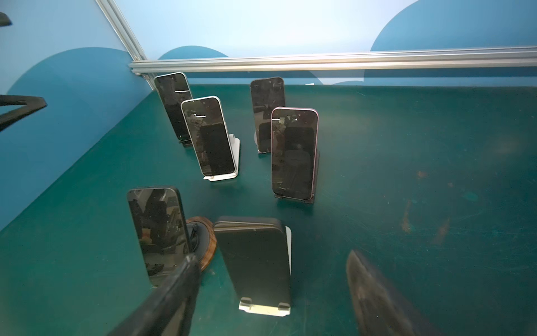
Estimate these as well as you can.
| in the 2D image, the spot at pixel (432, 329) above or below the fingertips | below |
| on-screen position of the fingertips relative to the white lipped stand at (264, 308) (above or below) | above |
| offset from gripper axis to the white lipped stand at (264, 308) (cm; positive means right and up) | (-0.5, -20.1) |
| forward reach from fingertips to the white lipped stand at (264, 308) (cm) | 7.7 |
